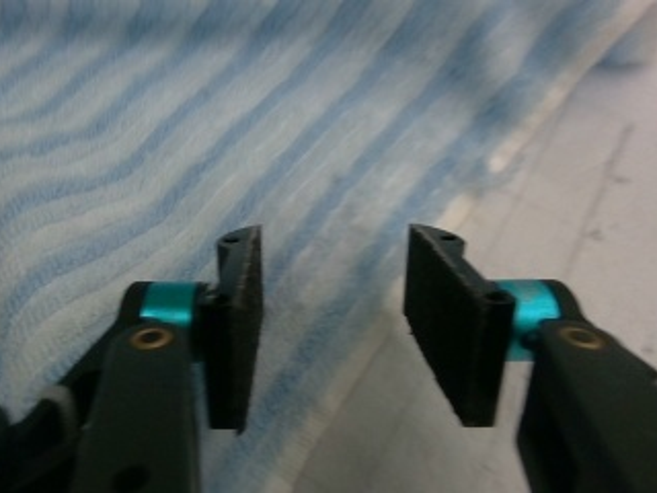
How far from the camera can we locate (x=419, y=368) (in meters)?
0.110

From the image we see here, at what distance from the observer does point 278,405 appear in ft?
0.338

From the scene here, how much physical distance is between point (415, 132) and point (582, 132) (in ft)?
0.174

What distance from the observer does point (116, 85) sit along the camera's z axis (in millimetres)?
140

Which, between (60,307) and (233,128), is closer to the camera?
(60,307)

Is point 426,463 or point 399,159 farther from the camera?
point 399,159

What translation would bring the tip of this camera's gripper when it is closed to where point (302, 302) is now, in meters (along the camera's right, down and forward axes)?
(-0.005, 0.008, 0.002)

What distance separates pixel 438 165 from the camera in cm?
13.7

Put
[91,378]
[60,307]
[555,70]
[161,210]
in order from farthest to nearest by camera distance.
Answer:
[555,70] → [161,210] → [60,307] → [91,378]

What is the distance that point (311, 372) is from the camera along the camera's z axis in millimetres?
107

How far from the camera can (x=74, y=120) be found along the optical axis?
0.133m

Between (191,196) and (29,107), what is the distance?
0.065 metres

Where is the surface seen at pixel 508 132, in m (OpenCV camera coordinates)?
(0.056, -0.036, 0.145)

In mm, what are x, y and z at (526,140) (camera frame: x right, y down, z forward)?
(61, -33, 144)

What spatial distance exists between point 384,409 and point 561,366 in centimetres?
5.1

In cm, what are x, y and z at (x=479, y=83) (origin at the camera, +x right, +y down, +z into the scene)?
(5.0, -5.4, 15.3)

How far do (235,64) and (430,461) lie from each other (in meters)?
0.131

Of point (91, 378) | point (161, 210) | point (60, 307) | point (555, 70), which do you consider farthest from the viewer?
point (555, 70)

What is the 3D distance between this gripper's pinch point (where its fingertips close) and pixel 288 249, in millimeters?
14

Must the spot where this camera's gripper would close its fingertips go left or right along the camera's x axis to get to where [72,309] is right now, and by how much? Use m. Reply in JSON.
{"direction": "left", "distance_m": 0.052}

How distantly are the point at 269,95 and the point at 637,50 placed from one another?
13.1cm

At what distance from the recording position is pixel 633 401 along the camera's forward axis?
0.188 ft

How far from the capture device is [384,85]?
0.489 feet

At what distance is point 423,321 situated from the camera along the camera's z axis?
9.1 cm

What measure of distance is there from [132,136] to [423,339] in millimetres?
103

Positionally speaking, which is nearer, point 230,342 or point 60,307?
point 230,342

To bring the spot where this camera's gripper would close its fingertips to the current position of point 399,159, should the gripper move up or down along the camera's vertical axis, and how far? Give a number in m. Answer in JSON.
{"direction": "up", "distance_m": 0.033}
